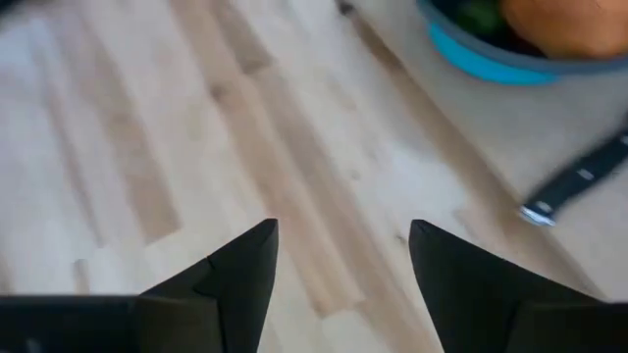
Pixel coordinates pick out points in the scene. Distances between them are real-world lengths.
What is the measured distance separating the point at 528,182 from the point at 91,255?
0.43 meters

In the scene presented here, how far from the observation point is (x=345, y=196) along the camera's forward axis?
0.31m

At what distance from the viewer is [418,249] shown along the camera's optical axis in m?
0.10

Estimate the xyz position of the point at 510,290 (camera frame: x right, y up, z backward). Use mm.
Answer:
(38, -22, -61)

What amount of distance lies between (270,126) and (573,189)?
268 mm

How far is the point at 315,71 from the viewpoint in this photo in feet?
1.12

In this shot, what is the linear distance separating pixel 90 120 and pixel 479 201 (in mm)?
437

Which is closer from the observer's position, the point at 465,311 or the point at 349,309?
the point at 465,311

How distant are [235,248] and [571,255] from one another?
0.842 ft

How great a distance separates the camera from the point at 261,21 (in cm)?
36.5

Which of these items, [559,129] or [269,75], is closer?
[559,129]

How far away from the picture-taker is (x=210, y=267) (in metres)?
0.07

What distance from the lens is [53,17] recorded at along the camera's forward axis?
1.390ft

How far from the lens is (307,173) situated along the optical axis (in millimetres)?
321

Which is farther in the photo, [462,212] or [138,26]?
[138,26]

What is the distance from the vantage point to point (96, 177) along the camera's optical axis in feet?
1.19

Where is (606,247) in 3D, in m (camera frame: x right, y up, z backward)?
(0.209, -0.049, -0.226)

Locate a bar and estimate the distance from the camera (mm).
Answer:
[579,181], 237 mm
